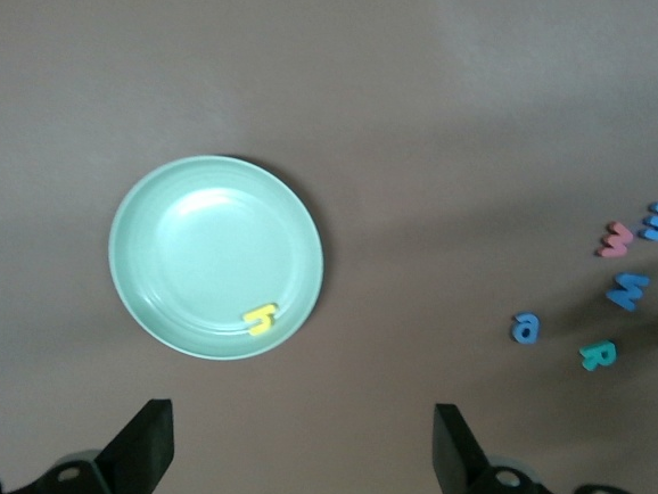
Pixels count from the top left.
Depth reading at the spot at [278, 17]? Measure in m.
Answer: 0.390
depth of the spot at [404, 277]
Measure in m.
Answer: 0.450
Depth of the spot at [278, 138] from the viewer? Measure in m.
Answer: 0.415
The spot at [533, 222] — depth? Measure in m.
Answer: 0.440
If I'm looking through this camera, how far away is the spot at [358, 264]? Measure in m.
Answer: 0.446
